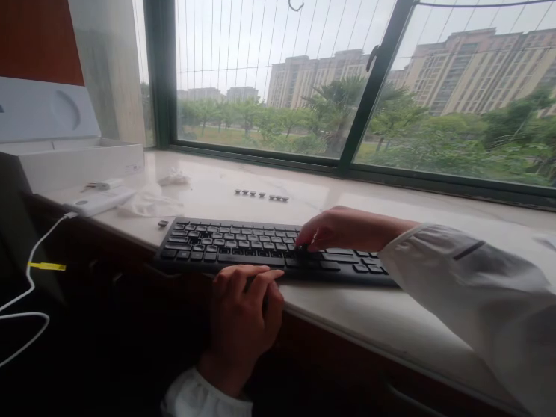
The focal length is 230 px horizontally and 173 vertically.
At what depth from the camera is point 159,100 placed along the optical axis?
1022 mm

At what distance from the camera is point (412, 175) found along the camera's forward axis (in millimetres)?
864

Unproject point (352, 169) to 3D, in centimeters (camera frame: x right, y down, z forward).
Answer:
(26.1, -19.8, 92.5)

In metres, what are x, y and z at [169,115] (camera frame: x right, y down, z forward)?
(-0.571, -0.651, 1.083)

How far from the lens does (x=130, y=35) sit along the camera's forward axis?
139.6cm

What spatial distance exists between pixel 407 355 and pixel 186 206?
0.448 m

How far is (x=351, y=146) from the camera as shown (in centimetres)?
86.5

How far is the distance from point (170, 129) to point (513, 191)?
1370 mm

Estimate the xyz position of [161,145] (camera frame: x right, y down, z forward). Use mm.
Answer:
(-662, -472, 1171)

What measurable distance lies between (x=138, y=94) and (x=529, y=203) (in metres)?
2.382

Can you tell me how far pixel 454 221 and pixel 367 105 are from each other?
499mm

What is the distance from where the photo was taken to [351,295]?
0.327 meters

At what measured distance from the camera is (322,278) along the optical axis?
34.6cm

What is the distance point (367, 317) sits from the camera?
29.6cm

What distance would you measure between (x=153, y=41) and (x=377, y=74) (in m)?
0.966

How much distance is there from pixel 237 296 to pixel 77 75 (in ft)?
3.251

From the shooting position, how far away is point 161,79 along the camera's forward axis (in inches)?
37.42

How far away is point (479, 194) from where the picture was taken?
34.88 inches
